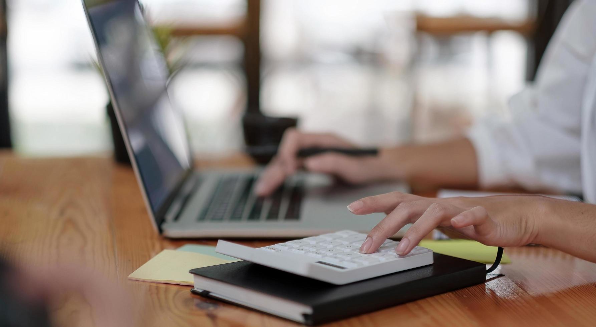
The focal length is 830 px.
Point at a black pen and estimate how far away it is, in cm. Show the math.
Position in the image: (338, 150)
Endpoints: (298, 152), (378, 151)
Span in the image = sqrt((378 - 298)^2 + (152 - 151)^2) = 80 px
True span ≈ 9.4 cm
Depth = focal length * true span / span in the image = 830 * 9.4 / 80 = 97.5 cm
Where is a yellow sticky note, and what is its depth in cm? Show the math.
Position in the image: (175, 266)
Endpoints: (128, 276), (239, 260)
Span in the image = sqrt((239 - 128)^2 + (276 - 260)^2) = 112 px
True span ≈ 8.9 cm
Depth = focal length * true span / span in the image = 830 * 8.9 / 112 = 66.0 cm
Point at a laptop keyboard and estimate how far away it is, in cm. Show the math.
Position in the image: (251, 205)
Endpoints: (208, 202), (301, 201)
Span in the image = sqrt((301 - 208)^2 + (202 - 201)^2) = 93 px
True span ≈ 9.4 cm
Depth = focal length * true span / span in the image = 830 * 9.4 / 93 = 83.9 cm
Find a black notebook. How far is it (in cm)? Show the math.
Position in the image: (331, 296)
Endpoints: (192, 291), (483, 282)
Span in the image = sqrt((483 - 192)^2 + (291 - 282)^2) = 291 px
True span ≈ 20.4 cm
Depth = focal length * true span / span in the image = 830 * 20.4 / 291 = 58.2 cm
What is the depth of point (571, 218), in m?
0.67
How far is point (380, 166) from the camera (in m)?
1.00
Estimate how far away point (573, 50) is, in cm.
98.2
